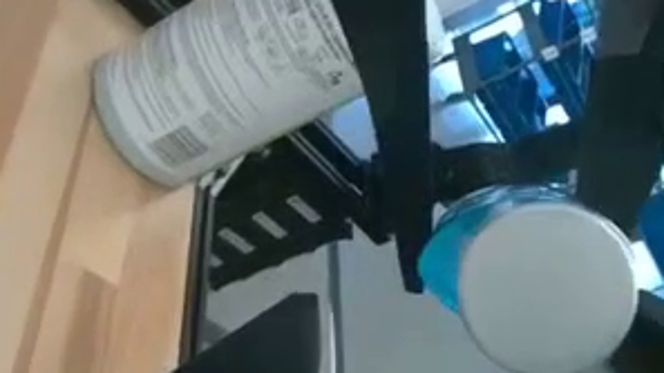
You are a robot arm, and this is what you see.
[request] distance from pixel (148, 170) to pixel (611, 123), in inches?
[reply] 15.7 in
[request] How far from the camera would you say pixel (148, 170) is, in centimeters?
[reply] 49.4 cm
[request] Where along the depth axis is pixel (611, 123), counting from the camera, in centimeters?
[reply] 13.5 cm
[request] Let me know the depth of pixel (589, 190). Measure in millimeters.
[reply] 140 mm
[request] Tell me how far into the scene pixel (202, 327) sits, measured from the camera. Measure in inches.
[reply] 19.3 in
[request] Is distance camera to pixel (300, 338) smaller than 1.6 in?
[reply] No
